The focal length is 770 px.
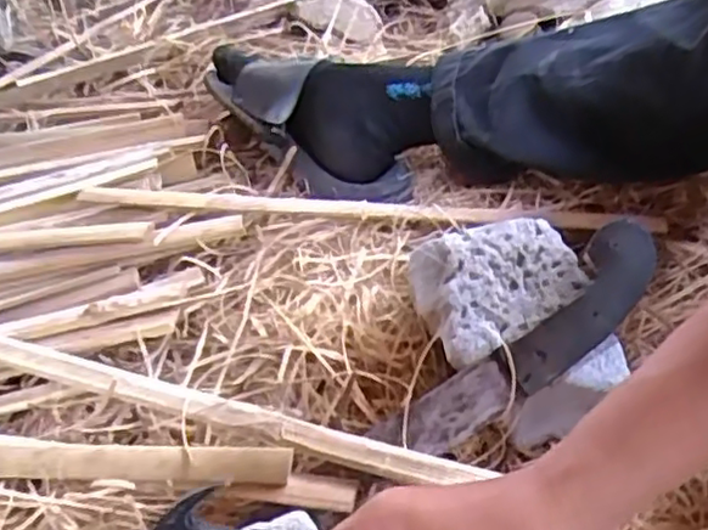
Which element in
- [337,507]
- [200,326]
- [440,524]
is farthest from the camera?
[200,326]

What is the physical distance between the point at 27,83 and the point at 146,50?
0.487 feet

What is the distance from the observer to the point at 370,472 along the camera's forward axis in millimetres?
512

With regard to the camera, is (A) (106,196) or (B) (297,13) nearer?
(A) (106,196)

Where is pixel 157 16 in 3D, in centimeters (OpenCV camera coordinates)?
(-27.7, -35.5, 111.0)

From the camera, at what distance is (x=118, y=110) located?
0.870m

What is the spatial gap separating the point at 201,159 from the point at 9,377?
0.939 ft

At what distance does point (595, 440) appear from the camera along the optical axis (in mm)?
350

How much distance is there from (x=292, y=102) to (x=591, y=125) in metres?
0.283

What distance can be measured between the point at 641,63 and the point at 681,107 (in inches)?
2.08

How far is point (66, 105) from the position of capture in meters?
0.924

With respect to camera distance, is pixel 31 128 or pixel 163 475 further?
pixel 31 128

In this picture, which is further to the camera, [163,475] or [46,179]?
[46,179]

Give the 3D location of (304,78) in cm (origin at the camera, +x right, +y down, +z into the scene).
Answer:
(-4.6, -18.0, 73.9)

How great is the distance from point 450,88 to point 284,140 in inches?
6.79

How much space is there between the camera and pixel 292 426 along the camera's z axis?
53.0 centimetres

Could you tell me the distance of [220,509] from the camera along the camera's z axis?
529mm

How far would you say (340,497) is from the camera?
507mm

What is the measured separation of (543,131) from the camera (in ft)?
2.119

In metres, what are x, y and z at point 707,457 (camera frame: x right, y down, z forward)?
(0.164, 0.089, 0.348)

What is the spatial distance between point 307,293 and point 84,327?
6.82 inches

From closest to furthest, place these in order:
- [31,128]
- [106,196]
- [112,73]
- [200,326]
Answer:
1. [200,326]
2. [106,196]
3. [31,128]
4. [112,73]

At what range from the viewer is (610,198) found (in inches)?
26.49
